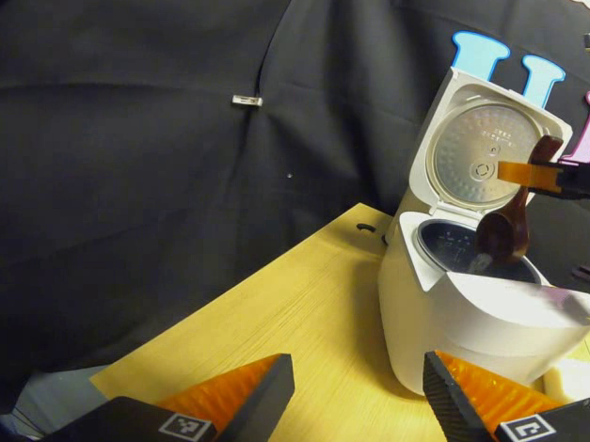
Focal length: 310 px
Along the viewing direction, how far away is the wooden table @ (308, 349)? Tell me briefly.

The distance between the lens and the wooden table @ (308, 349) is 34.8 cm.

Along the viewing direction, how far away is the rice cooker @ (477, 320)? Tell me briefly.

The distance between the lens and the rice cooker @ (477, 320) is 19.8 cm.

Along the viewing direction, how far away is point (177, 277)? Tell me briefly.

The distance between the lens and point (177, 277) is 86.6 cm.

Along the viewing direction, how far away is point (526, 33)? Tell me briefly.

The distance between the lens and point (526, 33) is 48.9 cm.

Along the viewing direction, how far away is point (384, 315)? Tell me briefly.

The distance between the lens and point (384, 315) is 38.2 cm.

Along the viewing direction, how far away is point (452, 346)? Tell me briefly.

The distance between the lens and point (452, 346) is 22.0 cm.

